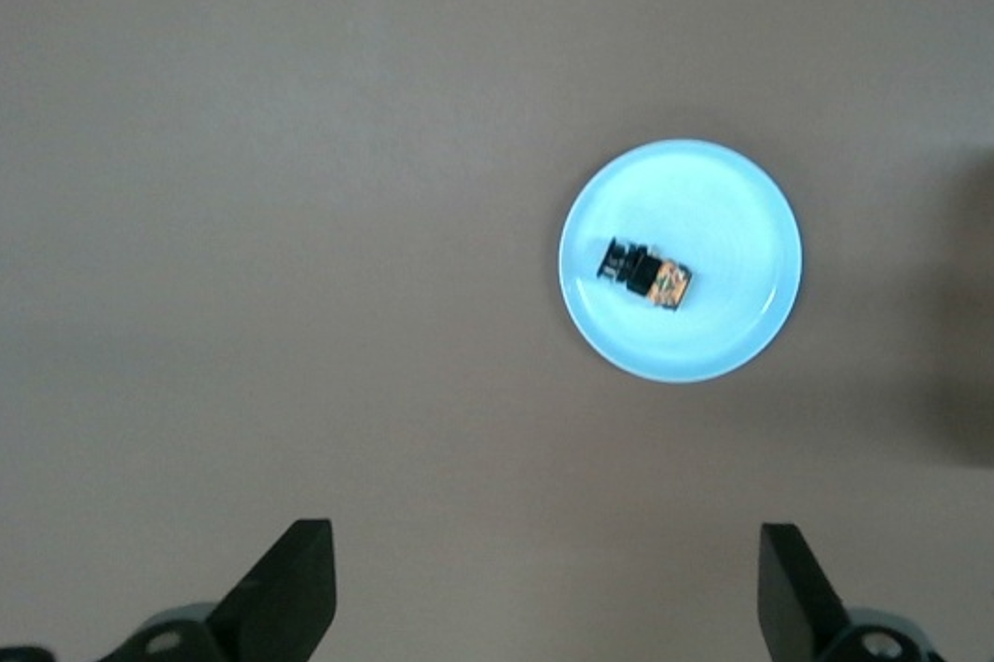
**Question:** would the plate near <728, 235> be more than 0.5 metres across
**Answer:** no

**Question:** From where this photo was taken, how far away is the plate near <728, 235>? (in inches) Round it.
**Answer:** around 22 inches

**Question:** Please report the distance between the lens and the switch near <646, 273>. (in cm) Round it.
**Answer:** around 54 centimetres

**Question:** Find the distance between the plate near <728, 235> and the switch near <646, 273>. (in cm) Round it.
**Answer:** around 8 centimetres

